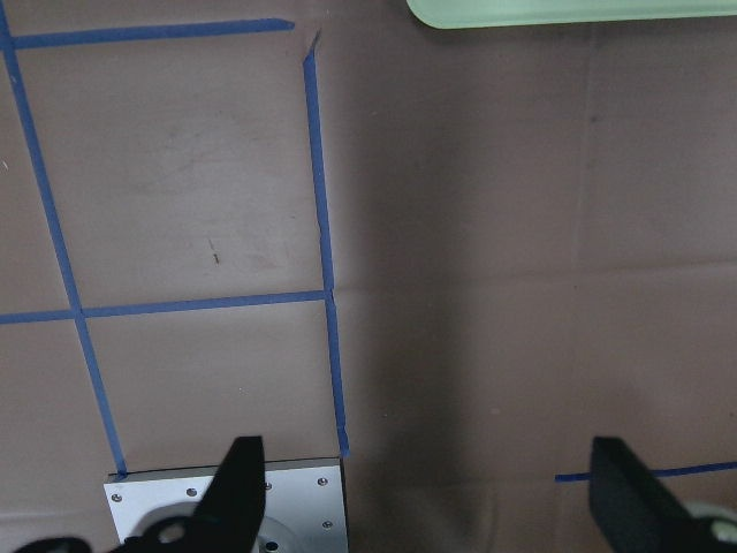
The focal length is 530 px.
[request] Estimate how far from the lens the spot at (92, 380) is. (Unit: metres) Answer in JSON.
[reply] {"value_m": 0.522}
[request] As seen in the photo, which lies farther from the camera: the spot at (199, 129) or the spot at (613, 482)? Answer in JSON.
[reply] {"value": "spot at (199, 129)"}
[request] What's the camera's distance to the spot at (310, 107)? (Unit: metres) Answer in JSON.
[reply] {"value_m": 0.450}
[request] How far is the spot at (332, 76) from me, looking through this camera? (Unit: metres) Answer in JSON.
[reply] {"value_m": 0.443}
